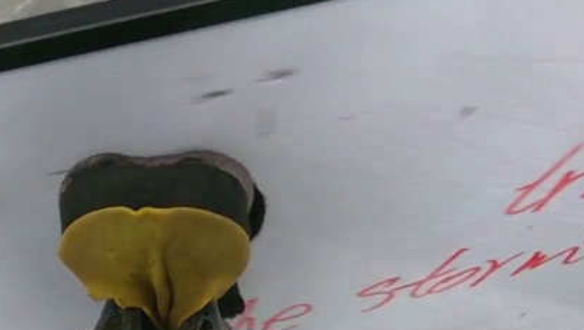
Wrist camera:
The surface at 224,42 lies at roughly 10.8 centimeters from the camera.
Relative to the surface at 3,43, the surface at 473,35 is further back by 2.1 centimeters.
In this image, the depth of the surface at 454,287 is roughly 19.7 centimeters.
The picture puts the surface at 32,162 at a depth of 11.8 centimeters.
The estimated depth of the surface at 411,129 from the camera is 13.6 centimeters.
From where the picture was taken, the surface at 500,216 is about 16.9 centimeters away.
Taking depth into account, the surface at 411,129 and the surface at 3,43 are 8.2 centimeters apart.
